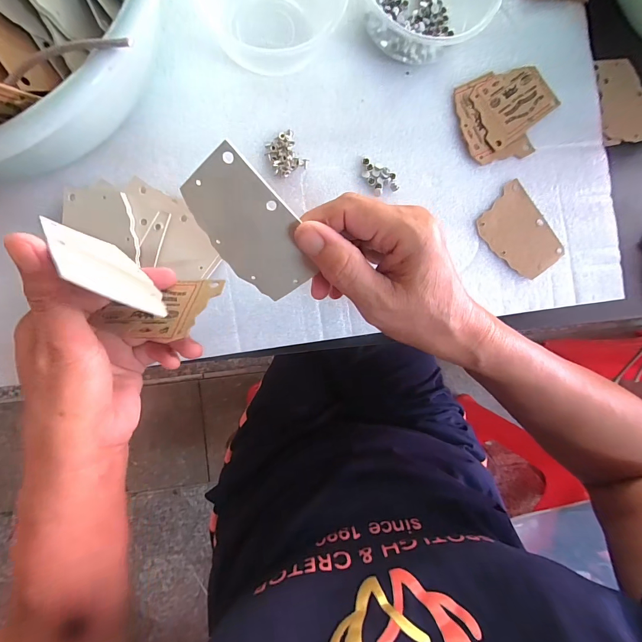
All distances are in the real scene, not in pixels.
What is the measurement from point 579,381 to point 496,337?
0.085 metres

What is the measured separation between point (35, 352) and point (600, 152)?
45.4 cm

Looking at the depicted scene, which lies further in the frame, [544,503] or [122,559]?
[544,503]

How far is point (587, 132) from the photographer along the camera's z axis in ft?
1.025

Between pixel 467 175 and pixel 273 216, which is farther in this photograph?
pixel 467 175

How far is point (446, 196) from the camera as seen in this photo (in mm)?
295

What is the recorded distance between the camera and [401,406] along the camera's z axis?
432mm

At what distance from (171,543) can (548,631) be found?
1.071 metres

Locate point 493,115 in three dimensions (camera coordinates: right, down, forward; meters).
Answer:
(0.149, -0.178, 0.298)

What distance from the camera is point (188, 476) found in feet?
3.213

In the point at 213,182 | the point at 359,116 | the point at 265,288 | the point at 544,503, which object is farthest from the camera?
the point at 544,503

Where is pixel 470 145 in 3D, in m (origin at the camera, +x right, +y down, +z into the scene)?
(0.128, -0.151, 0.295)

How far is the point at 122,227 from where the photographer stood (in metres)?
0.249

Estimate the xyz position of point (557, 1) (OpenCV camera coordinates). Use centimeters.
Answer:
(21.4, -29.0, 31.3)

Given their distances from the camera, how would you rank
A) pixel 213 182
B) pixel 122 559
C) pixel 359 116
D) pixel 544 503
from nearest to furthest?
pixel 213 182 → pixel 122 559 → pixel 359 116 → pixel 544 503

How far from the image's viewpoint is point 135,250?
253 mm

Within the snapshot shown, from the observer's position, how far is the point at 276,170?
0.907 feet

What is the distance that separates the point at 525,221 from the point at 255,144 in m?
0.237

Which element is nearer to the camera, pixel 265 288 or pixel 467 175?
pixel 265 288

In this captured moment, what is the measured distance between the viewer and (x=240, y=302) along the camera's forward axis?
0.899 ft

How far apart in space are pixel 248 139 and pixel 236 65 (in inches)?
2.38

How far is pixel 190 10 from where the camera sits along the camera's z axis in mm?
268
